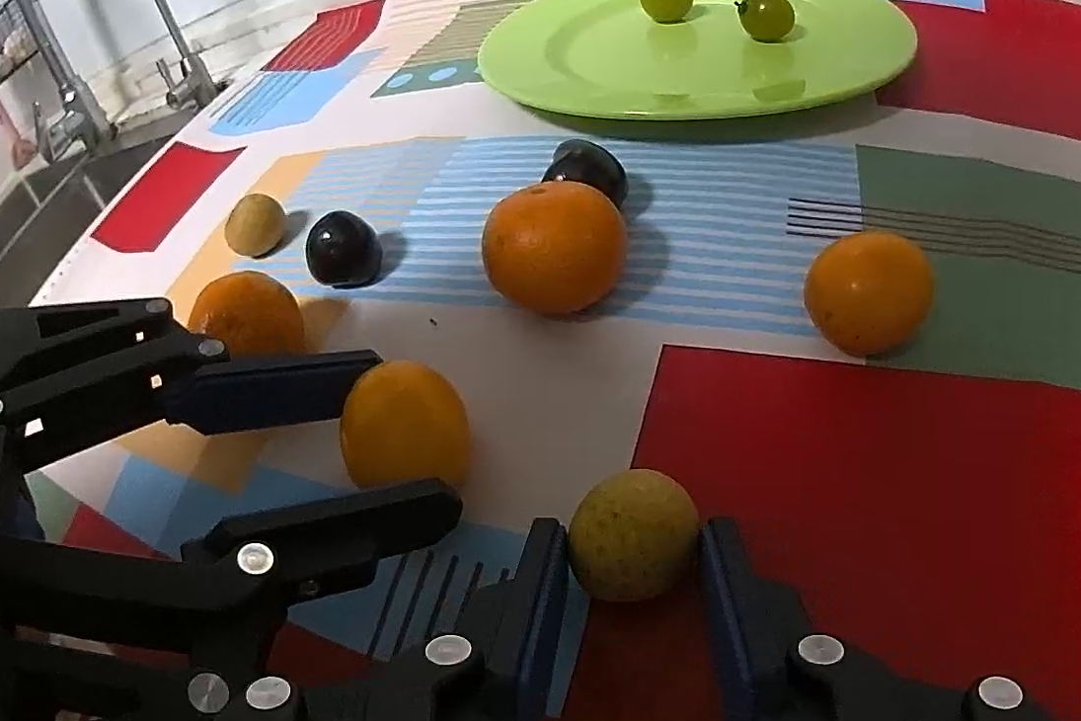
13 mm: is the small yellow speckled fruit @ (x=634, y=534) wider than that? Answer: Yes
The small yellow speckled fruit @ (x=634, y=534) is how far from the camera? Use a full sentence. Answer: From the lens, the small yellow speckled fruit @ (x=634, y=534) is about 109 mm away.
